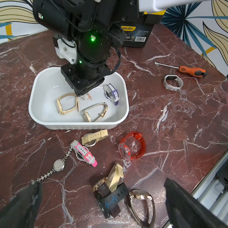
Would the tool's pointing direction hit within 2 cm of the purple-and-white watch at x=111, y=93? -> No.
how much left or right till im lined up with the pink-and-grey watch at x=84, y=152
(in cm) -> 4.2 left
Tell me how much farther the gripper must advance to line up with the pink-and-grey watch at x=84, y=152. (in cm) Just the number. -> 16.5
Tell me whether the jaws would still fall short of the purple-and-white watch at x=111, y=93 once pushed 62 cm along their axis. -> No.
